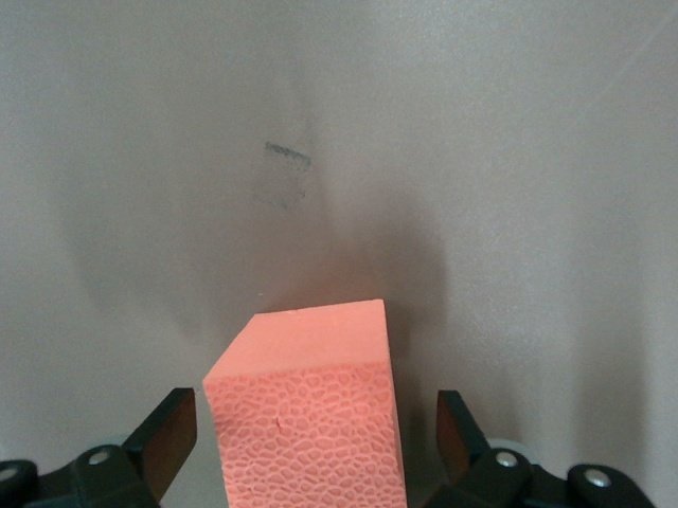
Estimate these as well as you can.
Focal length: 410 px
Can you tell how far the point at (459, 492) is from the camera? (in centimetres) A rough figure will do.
9 centimetres or so.
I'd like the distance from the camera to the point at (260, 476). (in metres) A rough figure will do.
About 0.13 metres.
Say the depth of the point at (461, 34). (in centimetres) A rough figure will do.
About 16 centimetres from the camera.
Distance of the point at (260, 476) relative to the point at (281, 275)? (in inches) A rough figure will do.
~3 inches
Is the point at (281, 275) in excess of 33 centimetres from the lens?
no
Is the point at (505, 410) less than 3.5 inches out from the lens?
no
